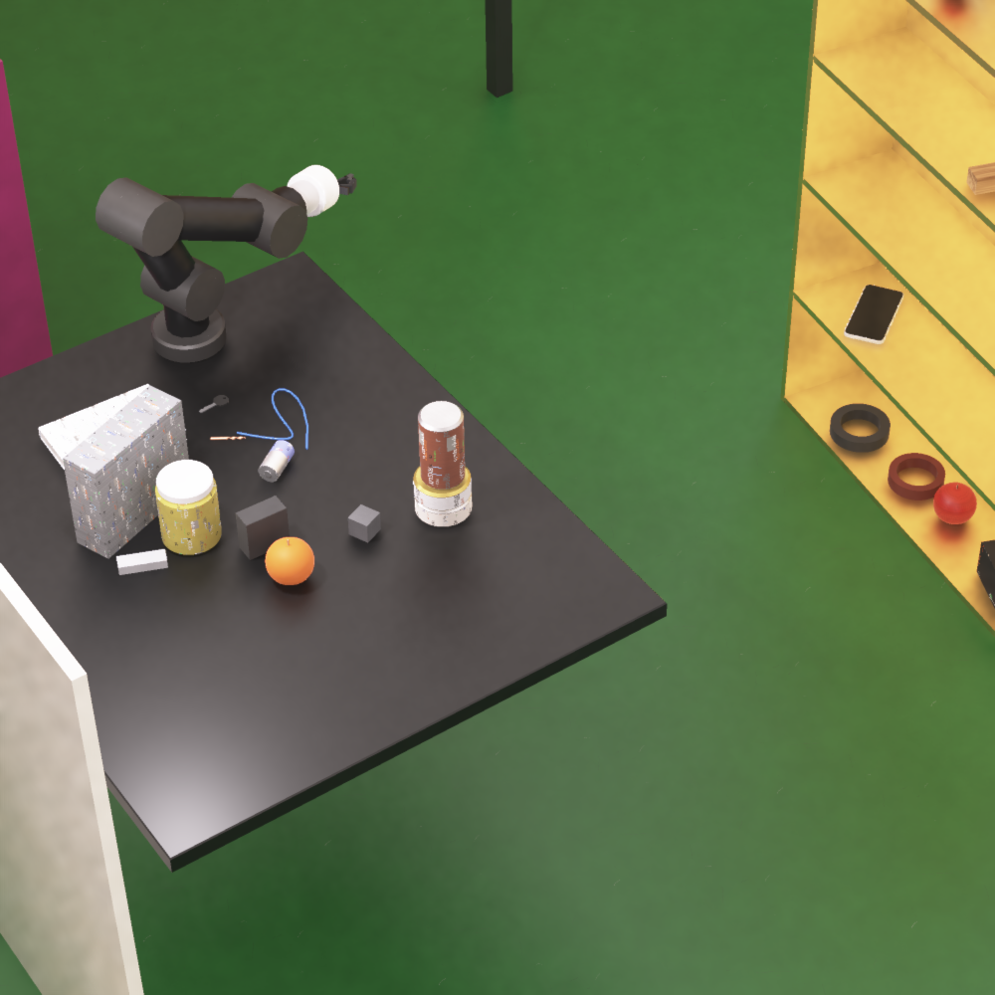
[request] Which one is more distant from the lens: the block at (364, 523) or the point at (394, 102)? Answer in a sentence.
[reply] Of the two, the block at (364, 523) and the point at (394, 102), the farther is the point at (394, 102).
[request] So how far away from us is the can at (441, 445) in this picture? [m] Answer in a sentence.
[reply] The camera's distance to the can at (441, 445) comes out to 3.74 m.
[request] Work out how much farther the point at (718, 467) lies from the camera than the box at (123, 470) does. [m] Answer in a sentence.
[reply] From the viewpoint, the point at (718, 467) is farther than the box at (123, 470) by approximately 1.14 m.
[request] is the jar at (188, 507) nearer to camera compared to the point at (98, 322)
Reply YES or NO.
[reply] YES
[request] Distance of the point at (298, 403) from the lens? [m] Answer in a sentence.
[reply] From the viewpoint of this photo, the point at (298, 403) is 4.06 m away.
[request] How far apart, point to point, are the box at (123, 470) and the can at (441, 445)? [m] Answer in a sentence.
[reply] From the box at (123, 470) to the can at (441, 445) it is 0.46 m.
